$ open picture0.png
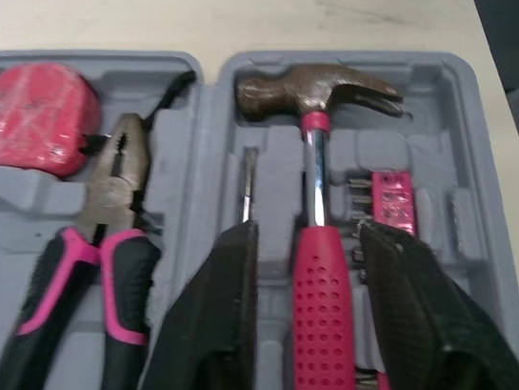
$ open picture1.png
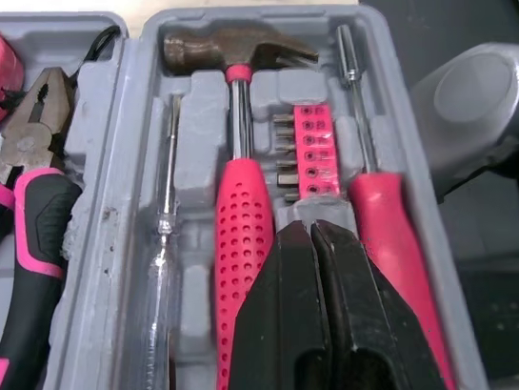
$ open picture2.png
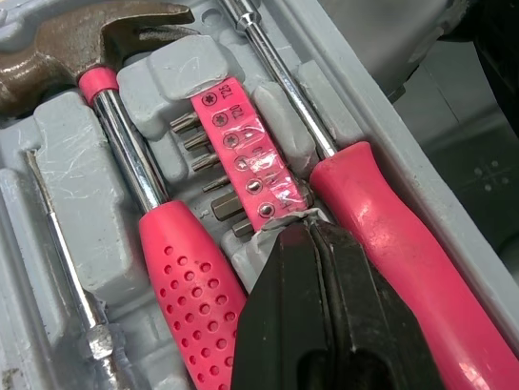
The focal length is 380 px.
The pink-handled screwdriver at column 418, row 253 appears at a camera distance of 85 millimeters.
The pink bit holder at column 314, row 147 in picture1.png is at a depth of 152 millimeters.
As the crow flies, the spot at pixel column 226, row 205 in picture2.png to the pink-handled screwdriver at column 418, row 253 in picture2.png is 55 millimeters.
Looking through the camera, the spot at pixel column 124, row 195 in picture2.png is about 104 millimeters away.
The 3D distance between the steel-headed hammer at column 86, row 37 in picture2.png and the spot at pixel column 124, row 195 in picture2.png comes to 52 millimeters.
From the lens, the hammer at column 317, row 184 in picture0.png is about 157 millimeters away.
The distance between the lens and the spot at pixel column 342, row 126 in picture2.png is 104 millimeters.
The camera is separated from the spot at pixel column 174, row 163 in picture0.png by 165 millimeters.
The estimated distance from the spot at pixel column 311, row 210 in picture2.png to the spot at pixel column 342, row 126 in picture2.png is 27 millimeters.
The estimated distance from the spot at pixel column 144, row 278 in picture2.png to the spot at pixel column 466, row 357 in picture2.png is 79 millimeters.
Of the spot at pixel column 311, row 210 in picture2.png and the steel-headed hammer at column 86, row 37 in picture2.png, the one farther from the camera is the steel-headed hammer at column 86, row 37 in picture2.png.
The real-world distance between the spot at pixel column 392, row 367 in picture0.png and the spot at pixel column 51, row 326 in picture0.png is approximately 125 millimeters.
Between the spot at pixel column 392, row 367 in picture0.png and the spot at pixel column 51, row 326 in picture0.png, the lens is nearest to the spot at pixel column 392, row 367 in picture0.png.
